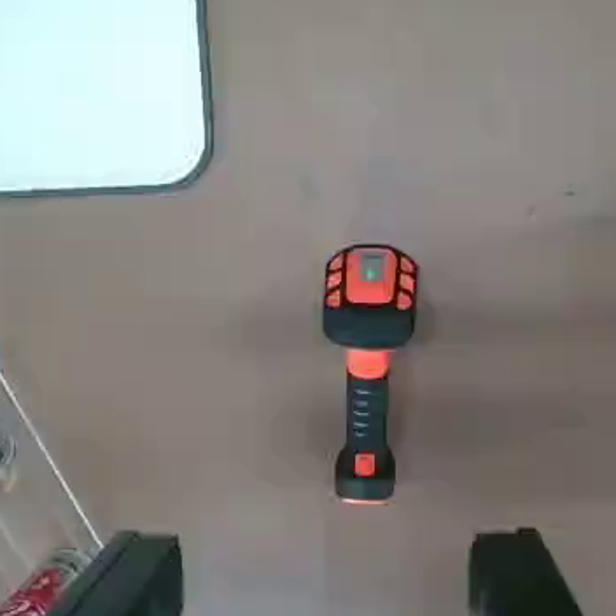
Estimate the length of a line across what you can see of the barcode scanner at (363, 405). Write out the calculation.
Physical size ≈ 19.9 cm
Edge pixels: (358, 503), (372, 246)
Apparent size = √((372 - 358)² + (503 - 246)²) = 257 px
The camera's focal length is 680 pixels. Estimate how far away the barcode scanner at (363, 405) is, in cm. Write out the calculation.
Depth = focal length × physical size / apparent size = 680 × 19.9 / 257 = 52.7 cm
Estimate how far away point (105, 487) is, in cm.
60.2
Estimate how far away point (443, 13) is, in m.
0.524
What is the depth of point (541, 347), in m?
0.570
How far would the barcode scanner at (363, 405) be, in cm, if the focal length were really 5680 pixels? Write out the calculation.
Depth = focal length × physical size / apparent size = 5680 × 19.9 / 257 = 439.8 cm
